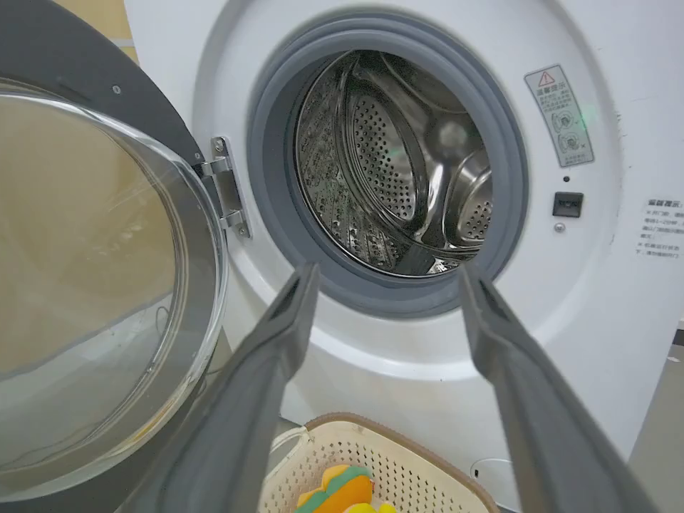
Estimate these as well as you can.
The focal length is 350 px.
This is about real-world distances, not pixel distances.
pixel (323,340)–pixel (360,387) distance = 8.8 cm.
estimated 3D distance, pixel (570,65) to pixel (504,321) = 25.8 cm.
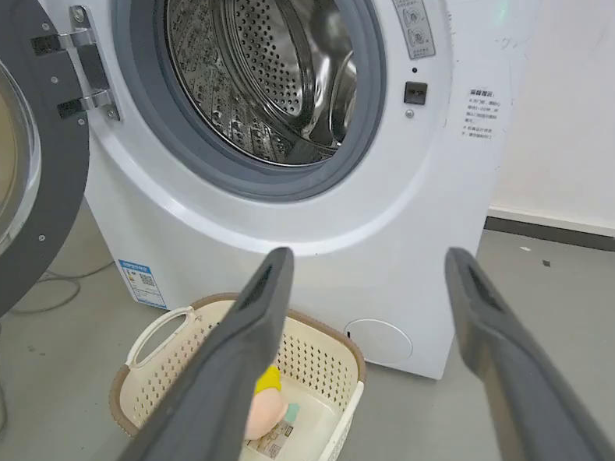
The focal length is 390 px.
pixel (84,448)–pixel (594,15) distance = 111.8 cm.
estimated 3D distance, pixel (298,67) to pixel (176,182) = 38.0 cm.
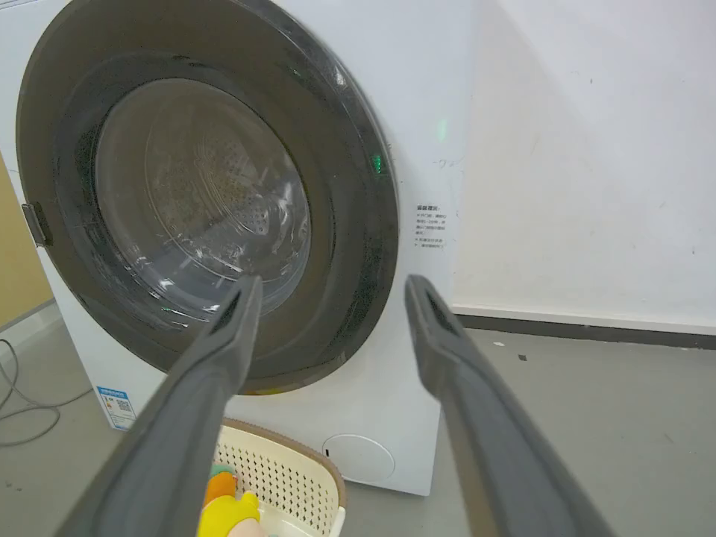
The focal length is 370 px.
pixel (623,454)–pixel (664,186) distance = 53.1 cm.
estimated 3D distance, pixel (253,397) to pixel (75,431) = 49.0 cm.
